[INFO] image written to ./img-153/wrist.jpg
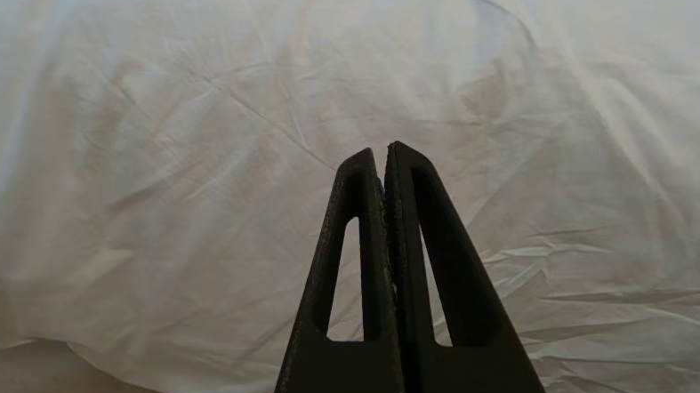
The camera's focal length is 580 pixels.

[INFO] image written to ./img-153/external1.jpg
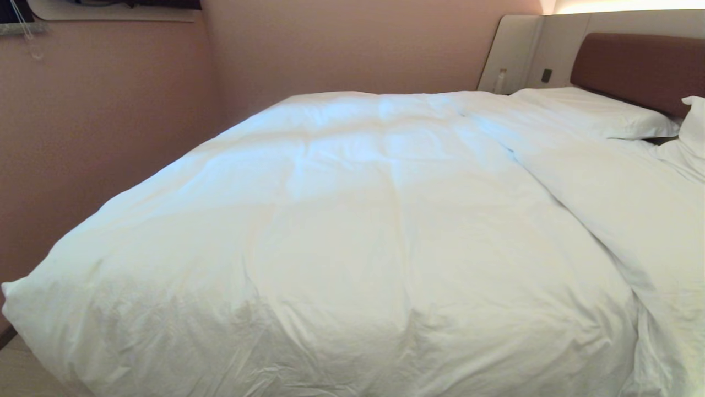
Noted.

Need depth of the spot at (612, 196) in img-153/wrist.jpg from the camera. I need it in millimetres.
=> 408 millimeters from the camera.
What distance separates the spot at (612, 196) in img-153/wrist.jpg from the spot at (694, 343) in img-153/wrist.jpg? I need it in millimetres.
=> 145 millimeters
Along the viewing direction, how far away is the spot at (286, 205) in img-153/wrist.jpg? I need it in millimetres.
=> It's about 438 millimeters away.
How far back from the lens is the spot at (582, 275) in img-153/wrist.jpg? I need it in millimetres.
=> About 441 millimeters from the camera.
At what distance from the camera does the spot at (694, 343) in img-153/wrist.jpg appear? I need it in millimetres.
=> 450 millimeters.
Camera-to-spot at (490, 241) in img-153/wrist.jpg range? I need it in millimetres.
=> It's roughly 443 millimeters from the lens.
